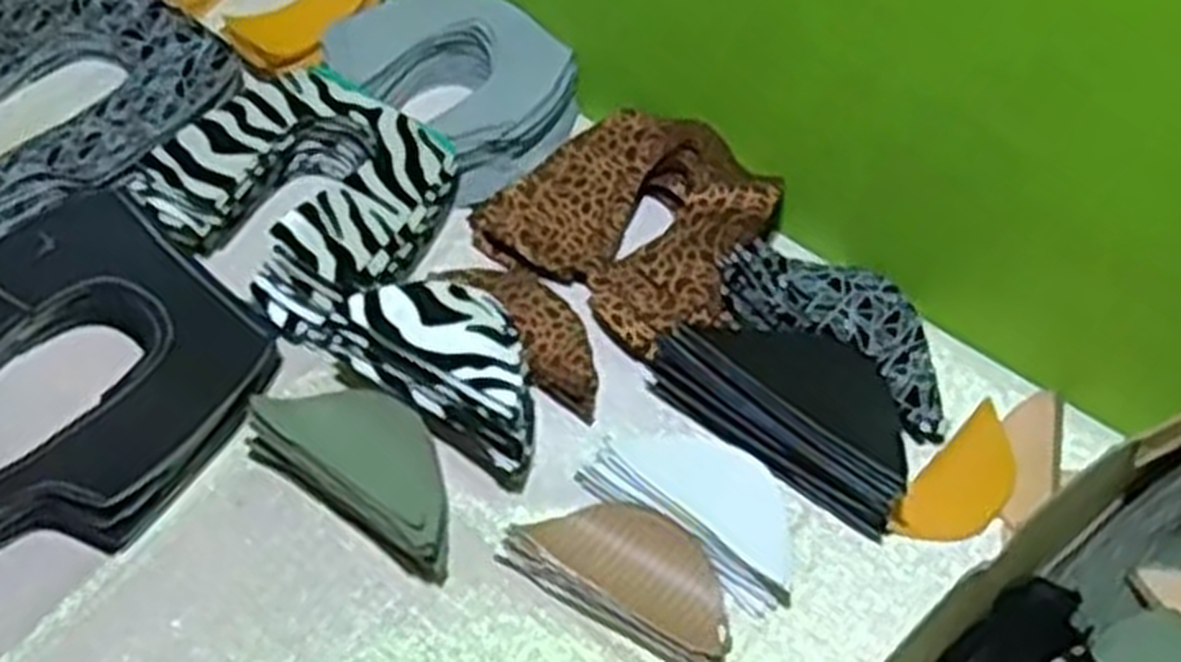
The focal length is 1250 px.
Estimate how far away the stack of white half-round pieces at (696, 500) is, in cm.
64.1
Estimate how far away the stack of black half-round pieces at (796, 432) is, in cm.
67.5
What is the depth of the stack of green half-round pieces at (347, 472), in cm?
62.9
